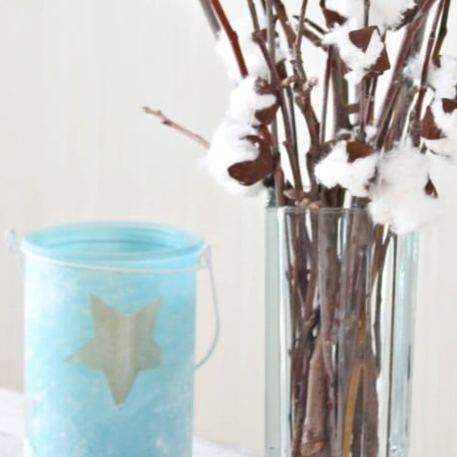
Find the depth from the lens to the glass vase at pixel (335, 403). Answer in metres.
1.271 metres
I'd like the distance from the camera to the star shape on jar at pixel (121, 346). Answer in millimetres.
1400 millimetres
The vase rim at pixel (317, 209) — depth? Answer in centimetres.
126.1 centimetres
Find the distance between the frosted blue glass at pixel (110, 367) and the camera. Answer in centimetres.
140.0 centimetres
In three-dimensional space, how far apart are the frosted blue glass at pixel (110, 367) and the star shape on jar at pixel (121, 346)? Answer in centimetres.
1.7 centimetres
